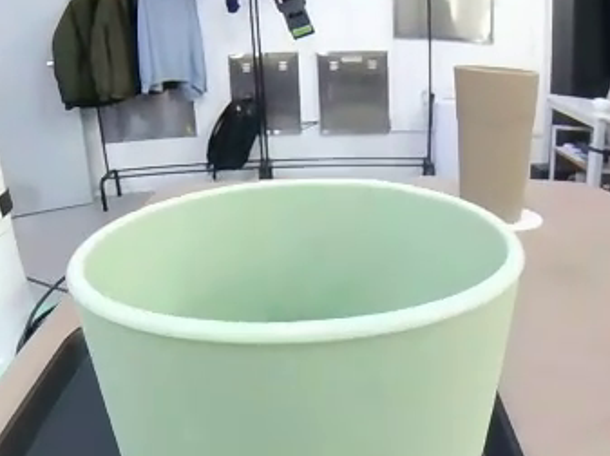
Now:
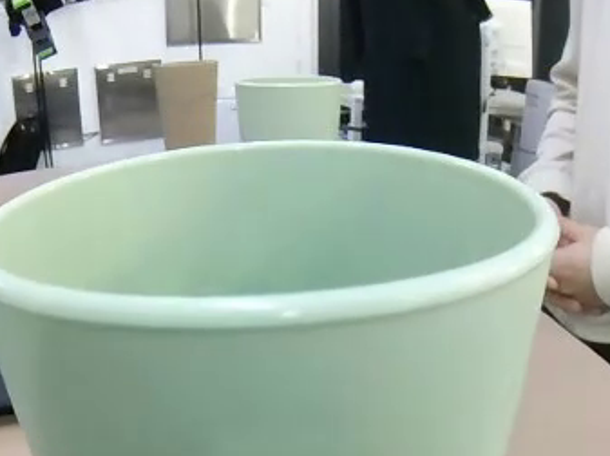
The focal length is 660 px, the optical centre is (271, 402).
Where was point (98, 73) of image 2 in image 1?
[320, 59]
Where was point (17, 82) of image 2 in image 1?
[233, 60]
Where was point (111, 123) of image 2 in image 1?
[331, 114]
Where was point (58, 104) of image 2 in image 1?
[277, 87]
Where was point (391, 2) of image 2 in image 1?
out of view
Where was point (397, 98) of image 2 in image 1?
out of view
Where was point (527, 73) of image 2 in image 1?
out of view
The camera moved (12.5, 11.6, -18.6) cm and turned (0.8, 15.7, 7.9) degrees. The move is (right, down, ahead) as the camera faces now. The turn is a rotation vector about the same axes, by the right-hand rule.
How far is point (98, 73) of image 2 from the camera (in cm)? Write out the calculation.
In image 1: (320, 59)
Lens distortion: too large to triangulate
Depth ≈ 346.4 cm
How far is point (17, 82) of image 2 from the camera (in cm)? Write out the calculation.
In image 1: (233, 60)
Lens distortion: too large to triangulate
Depth ≈ 331.1 cm
